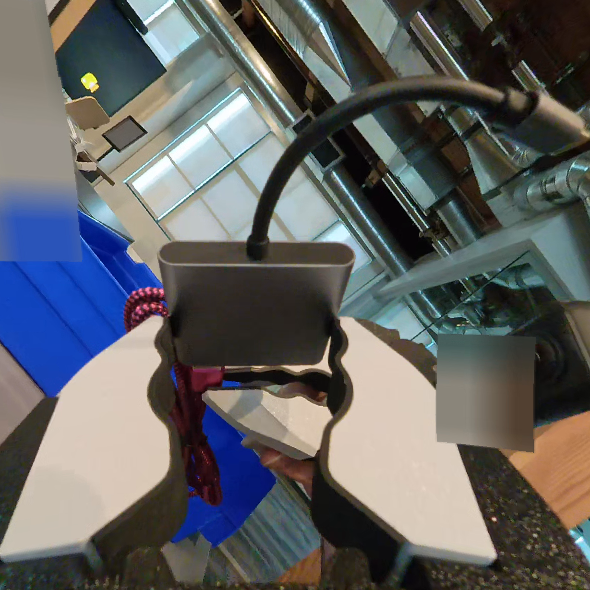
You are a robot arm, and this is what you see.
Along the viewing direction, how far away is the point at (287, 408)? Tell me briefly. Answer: Depth: 16.7 cm.
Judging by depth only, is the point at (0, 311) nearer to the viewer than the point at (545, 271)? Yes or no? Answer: Yes
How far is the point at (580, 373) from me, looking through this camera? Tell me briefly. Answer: It's 16.8 cm away.
